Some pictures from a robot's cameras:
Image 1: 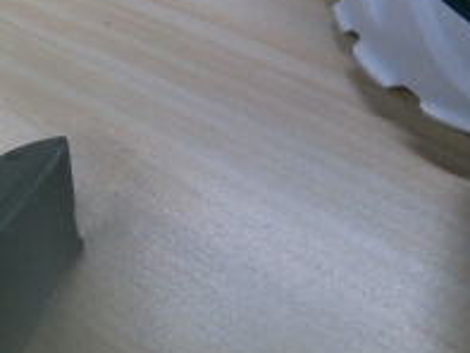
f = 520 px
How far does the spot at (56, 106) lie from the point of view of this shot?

117 mm

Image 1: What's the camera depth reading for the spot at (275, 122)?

115 mm

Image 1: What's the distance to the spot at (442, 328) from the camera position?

97 mm

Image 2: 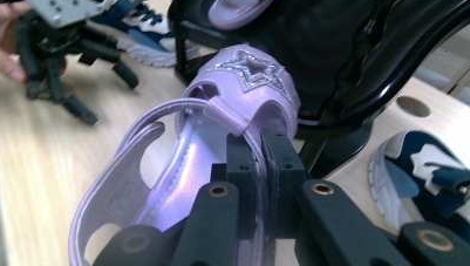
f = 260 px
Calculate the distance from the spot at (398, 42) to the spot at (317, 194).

205 mm

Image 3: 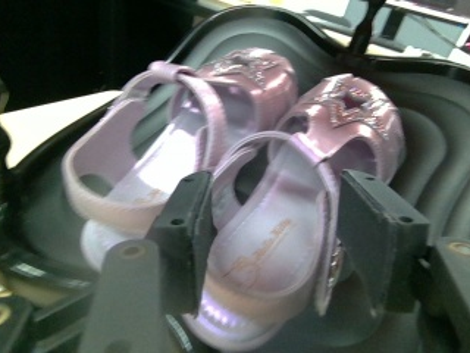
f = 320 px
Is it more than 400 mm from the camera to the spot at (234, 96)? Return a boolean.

False

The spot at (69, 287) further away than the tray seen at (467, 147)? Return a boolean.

False

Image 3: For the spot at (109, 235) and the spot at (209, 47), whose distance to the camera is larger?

The spot at (209, 47)

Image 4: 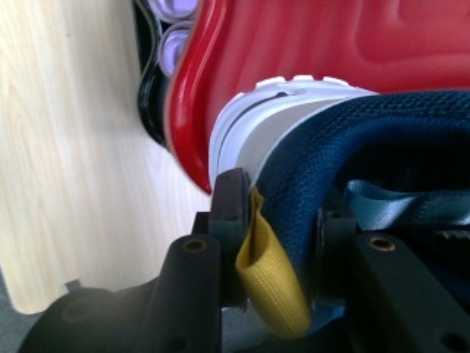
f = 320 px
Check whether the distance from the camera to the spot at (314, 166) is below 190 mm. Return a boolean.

True

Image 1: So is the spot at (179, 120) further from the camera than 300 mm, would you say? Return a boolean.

False

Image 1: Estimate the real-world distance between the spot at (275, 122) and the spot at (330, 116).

12 mm

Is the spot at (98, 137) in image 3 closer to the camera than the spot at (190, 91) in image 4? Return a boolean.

True

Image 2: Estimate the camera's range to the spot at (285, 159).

84 mm

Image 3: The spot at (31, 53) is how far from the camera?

1349 mm

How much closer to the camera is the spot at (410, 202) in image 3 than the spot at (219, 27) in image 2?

75 mm

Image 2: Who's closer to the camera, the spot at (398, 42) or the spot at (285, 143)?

The spot at (285, 143)

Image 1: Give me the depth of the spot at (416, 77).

102 mm

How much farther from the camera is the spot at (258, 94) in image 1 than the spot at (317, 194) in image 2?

48 mm

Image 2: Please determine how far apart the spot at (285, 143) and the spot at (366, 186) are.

236 mm

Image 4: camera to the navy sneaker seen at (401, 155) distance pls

91 mm

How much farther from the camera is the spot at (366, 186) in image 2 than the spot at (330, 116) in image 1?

170 mm

